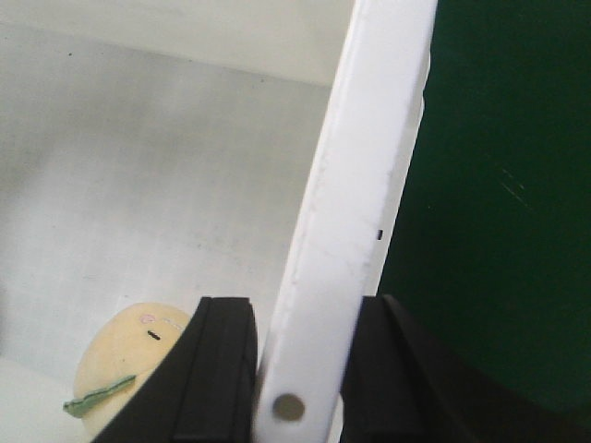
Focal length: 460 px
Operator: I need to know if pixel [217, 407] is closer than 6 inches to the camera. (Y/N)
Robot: Y.
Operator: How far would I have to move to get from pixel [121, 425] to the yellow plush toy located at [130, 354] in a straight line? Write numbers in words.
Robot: Eight inches.
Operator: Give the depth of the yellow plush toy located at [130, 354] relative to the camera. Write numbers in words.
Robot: Ten inches.
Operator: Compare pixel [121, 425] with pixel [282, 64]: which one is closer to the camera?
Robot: Pixel [121, 425].
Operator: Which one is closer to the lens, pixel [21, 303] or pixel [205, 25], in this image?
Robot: Pixel [205, 25].
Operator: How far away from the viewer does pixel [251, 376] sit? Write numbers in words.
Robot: Three inches.
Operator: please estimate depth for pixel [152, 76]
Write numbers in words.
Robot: Fourteen inches.
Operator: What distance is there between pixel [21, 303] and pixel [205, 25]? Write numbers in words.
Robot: Ten inches.
